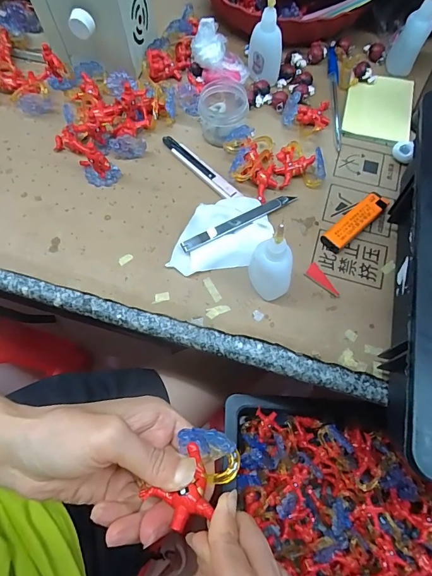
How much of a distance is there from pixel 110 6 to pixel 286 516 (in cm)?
64.1

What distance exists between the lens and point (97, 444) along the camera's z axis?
18.0cm

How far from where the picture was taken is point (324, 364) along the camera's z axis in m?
0.33

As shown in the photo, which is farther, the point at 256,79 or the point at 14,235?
the point at 256,79

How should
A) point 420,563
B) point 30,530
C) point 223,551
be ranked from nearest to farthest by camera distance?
point 223,551, point 30,530, point 420,563

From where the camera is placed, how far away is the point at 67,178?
1.324ft

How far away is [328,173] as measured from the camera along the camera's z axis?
0.40 m

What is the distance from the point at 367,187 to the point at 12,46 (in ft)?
1.62

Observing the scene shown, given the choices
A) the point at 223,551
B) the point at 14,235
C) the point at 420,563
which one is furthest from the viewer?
the point at 420,563

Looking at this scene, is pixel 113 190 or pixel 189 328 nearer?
pixel 189 328

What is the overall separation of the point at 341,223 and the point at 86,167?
28.5 centimetres

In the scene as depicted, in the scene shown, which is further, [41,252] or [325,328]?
[41,252]

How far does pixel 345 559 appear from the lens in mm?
438

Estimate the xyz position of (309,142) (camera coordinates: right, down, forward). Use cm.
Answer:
(11.0, -17.1, 42.2)

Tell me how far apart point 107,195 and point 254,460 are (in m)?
0.37

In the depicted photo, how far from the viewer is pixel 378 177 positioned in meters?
0.40

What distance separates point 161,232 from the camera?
1.224 ft

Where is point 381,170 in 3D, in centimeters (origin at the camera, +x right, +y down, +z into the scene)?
(18.7, -13.3, 40.5)

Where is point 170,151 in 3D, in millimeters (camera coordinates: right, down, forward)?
(-53, -157, 414)

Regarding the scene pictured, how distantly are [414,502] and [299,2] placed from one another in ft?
2.10

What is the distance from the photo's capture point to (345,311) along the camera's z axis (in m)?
0.34

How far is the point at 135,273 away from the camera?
0.36m

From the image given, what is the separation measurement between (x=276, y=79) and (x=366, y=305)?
305mm
